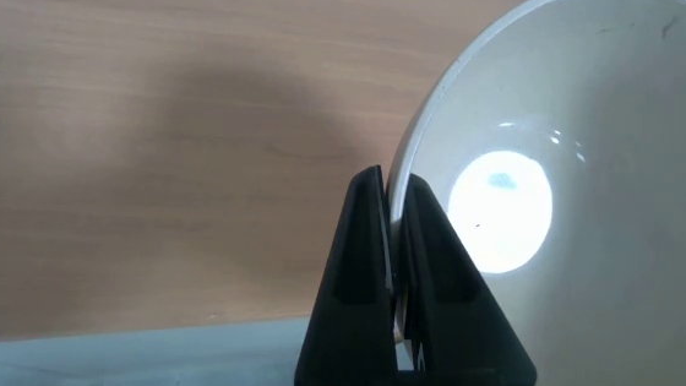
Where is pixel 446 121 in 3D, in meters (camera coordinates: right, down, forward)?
(0.035, -0.024, 0.135)

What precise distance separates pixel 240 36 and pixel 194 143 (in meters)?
0.100

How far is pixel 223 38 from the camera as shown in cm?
27.9

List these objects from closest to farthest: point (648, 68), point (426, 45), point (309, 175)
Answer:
1. point (648, 68)
2. point (309, 175)
3. point (426, 45)

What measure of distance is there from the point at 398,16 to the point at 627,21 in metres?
0.267

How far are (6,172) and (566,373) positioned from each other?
254 millimetres

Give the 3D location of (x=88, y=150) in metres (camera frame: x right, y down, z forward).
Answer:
(-0.130, -0.022, 0.209)

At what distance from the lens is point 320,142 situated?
257 millimetres

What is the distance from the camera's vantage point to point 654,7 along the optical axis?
0.112m

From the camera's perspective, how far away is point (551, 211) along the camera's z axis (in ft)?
0.529

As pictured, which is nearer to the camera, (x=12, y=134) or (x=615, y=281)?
(x=615, y=281)

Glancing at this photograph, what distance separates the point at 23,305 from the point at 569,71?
0.231 meters

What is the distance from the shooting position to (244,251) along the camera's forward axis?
0.678 ft

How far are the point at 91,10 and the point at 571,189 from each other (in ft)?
0.954

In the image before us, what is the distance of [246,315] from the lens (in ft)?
0.641

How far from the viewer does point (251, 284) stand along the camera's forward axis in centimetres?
20.0

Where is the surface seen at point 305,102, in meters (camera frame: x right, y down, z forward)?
(-0.025, -0.061, 0.271)

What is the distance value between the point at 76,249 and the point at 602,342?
222 mm

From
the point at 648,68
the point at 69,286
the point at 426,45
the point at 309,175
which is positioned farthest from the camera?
the point at 426,45

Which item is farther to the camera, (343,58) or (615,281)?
(343,58)

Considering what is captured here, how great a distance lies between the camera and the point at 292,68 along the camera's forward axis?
0.931 feet

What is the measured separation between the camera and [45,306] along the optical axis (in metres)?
0.170

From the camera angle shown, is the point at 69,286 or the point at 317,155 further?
the point at 317,155
